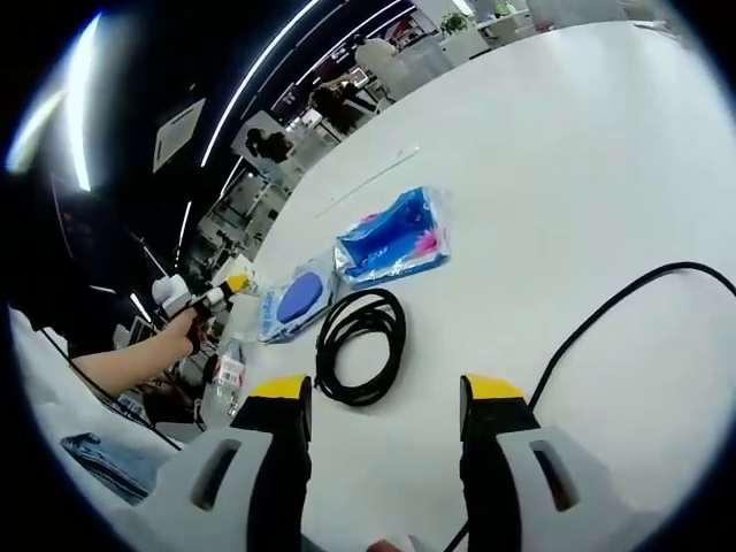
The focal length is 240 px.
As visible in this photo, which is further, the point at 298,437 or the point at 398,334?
the point at 398,334

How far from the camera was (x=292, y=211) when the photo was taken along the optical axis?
2.697 ft

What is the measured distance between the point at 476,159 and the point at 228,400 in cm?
55.1

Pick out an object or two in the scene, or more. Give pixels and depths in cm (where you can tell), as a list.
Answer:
- blue pack [392,238]: 26.7 cm
- separate black cord [598,316]
- coiled black cable [360,345]

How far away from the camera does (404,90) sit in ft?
4.124

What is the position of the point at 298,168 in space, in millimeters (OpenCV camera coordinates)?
(-1079, -1345, 2897)

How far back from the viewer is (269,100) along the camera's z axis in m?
3.816

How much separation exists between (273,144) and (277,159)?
23.4 centimetres

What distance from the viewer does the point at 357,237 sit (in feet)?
0.931

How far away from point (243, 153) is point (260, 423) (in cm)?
556.4

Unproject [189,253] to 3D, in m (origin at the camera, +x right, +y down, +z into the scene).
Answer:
(-4.429, -0.370, 4.346)

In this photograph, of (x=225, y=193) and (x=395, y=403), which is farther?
(x=225, y=193)

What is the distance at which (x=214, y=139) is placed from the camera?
11.615ft

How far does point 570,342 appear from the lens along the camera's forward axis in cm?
10.4

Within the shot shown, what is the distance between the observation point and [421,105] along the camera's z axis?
0.549 meters

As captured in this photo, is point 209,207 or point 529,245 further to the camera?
point 209,207

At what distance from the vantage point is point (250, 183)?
4.415m

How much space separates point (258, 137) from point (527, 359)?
3681 millimetres
